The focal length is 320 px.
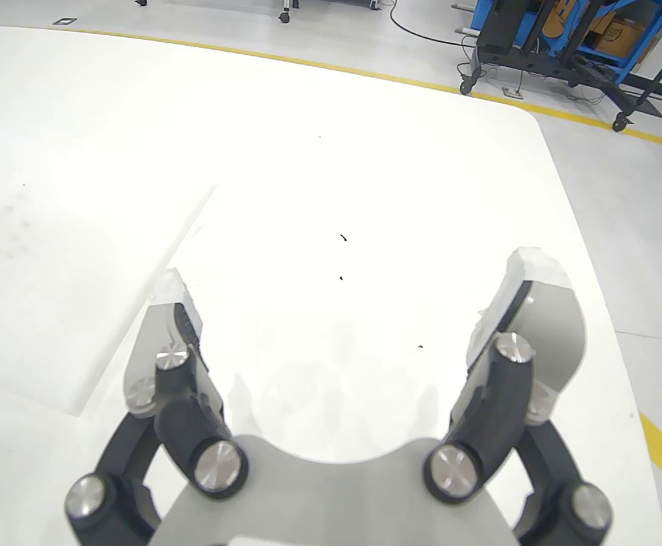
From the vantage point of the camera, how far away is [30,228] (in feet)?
0.757

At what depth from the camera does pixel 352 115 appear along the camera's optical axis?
1.177 feet

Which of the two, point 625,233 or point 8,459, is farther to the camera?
point 625,233

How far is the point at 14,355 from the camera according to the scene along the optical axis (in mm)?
187

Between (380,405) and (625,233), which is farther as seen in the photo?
(625,233)

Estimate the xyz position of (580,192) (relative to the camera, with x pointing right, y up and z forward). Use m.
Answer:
(1.153, 0.367, 1.401)

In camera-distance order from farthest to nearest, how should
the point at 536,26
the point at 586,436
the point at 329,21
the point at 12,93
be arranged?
the point at 329,21
the point at 536,26
the point at 12,93
the point at 586,436

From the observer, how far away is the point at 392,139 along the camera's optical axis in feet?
1.129

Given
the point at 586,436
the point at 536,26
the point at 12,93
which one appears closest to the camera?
the point at 586,436

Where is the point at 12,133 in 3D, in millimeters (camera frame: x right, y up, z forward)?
(-323, 139, 281)

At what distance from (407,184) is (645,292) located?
136.9cm

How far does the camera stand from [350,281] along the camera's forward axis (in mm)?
247

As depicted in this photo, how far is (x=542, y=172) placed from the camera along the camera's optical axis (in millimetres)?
351

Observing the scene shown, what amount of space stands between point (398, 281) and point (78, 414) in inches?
9.07

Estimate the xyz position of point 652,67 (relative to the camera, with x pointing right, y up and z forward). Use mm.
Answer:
(2340, 1478, 2016)

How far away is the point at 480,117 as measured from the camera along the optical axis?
39.3 cm

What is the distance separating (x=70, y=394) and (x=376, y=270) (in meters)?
0.222

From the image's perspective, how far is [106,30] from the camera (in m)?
1.780

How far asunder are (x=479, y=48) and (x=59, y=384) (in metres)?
2.362

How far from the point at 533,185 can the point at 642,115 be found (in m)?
2.681

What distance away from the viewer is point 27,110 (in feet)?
0.986

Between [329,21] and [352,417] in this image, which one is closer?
[352,417]

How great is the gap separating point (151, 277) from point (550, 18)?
3126mm
